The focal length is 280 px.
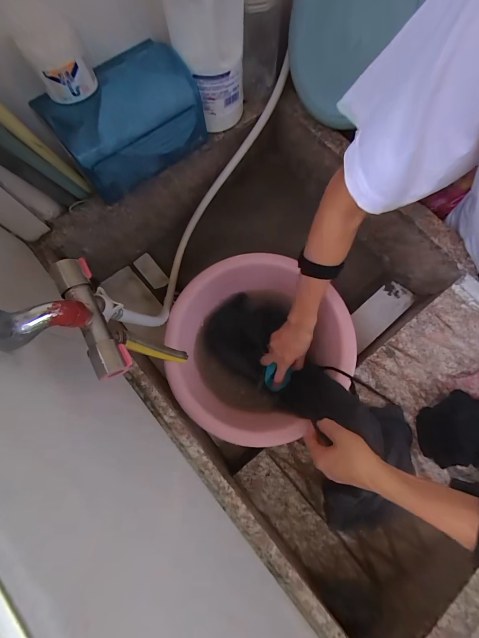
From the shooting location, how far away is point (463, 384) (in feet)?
1.565

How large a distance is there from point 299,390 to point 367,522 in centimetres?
22.5

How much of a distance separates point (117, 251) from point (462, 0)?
23.28 inches

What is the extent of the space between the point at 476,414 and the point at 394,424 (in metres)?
0.136

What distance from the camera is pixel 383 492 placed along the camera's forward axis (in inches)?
12.65

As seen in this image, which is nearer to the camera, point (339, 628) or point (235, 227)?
point (339, 628)

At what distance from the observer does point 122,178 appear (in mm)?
451

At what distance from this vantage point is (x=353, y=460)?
0.345 metres

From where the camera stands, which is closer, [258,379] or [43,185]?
[43,185]

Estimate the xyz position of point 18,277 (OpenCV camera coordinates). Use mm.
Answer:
(-441, -83, 560)

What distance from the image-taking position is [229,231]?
2.643 ft

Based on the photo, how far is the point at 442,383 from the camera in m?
0.482

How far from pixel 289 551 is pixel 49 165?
71.9 cm

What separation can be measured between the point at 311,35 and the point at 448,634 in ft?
3.204

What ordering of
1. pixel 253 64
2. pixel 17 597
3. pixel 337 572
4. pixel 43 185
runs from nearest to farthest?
pixel 17 597, pixel 43 185, pixel 337 572, pixel 253 64

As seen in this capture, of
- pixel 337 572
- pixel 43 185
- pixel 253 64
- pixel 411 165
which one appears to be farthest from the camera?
pixel 253 64

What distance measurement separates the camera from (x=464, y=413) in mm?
463

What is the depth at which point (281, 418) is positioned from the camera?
20.17 inches

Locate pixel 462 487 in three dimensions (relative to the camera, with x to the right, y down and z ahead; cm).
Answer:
(26.0, 19.6, 32.2)

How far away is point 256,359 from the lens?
0.582 m

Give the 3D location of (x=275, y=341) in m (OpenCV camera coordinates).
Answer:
(0.070, 0.043, 0.536)

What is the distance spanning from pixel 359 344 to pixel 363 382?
0.435 ft

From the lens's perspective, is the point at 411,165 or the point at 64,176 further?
the point at 64,176
